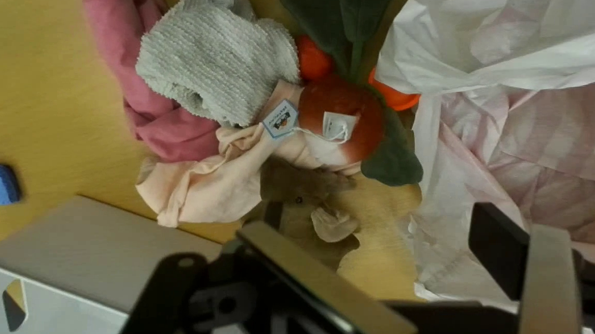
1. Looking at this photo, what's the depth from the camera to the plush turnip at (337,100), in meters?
0.337 m
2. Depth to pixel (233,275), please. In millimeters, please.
113 mm
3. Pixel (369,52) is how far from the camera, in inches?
14.9 in
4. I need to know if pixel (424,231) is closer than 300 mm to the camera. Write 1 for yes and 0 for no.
0
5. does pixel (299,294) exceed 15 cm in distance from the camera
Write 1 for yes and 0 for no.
0
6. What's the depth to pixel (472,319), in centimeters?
8.9 cm
